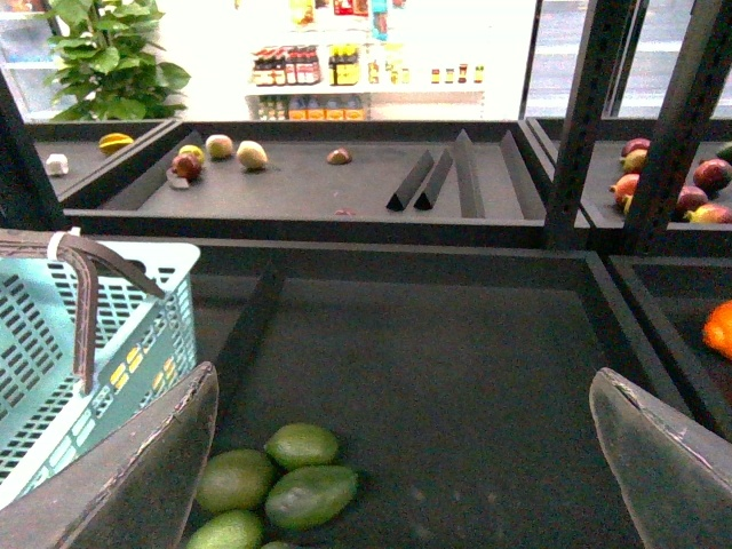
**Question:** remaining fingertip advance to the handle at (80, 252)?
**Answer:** 27.5cm

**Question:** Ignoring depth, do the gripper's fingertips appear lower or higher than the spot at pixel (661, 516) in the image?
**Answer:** higher

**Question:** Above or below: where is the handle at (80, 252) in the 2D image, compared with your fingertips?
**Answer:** above

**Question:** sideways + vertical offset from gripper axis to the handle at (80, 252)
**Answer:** left: 25.6cm, down: 10.6cm

